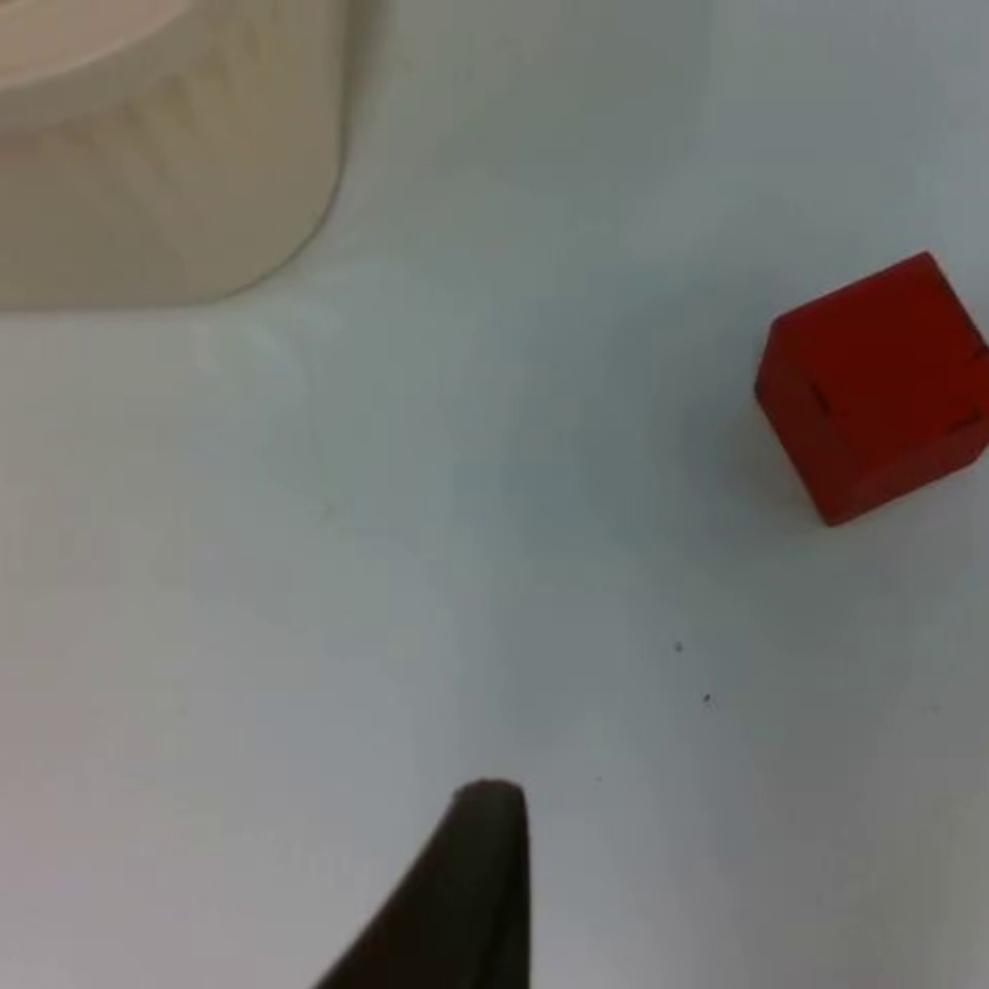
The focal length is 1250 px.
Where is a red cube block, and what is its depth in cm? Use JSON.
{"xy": [882, 386], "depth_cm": 33.4}
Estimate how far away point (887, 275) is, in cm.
34.4
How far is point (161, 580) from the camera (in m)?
0.38
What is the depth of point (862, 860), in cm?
35.0
